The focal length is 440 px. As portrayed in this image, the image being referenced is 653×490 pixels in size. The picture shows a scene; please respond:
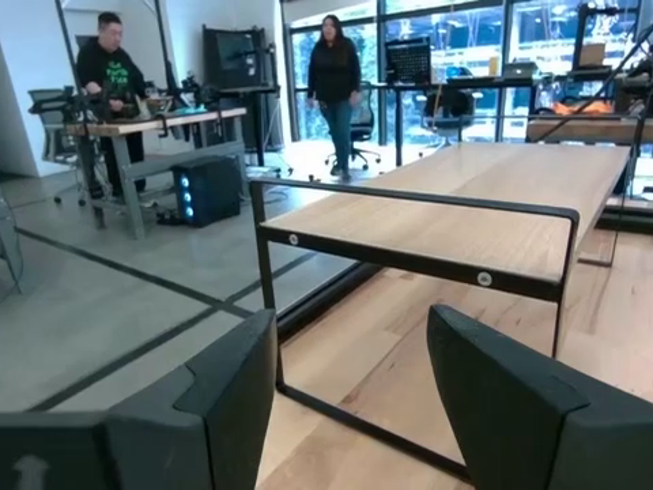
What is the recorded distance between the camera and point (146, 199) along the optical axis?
12.079 ft

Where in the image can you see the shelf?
(468, 204)

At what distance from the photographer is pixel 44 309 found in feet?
7.951

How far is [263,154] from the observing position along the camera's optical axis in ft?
16.663

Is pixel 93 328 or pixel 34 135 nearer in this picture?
pixel 93 328

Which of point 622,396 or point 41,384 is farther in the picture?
point 41,384

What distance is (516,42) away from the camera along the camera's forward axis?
4.055 m

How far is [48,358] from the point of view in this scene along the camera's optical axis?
1.961 m

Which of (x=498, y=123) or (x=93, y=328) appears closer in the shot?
(x=93, y=328)

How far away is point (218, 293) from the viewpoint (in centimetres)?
250.1

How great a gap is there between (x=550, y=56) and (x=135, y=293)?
12.784 ft

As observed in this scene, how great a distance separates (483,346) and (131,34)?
545.6 cm

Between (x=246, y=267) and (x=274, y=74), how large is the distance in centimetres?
281.3

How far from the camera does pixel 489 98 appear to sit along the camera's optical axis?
12.602 ft

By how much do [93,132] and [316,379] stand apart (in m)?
3.551

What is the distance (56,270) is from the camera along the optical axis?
297.0cm

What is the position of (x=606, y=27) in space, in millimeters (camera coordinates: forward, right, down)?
(3444, 2135, -1661)

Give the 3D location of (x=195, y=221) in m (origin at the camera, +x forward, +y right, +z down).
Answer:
(3.571, -1.079, -0.194)
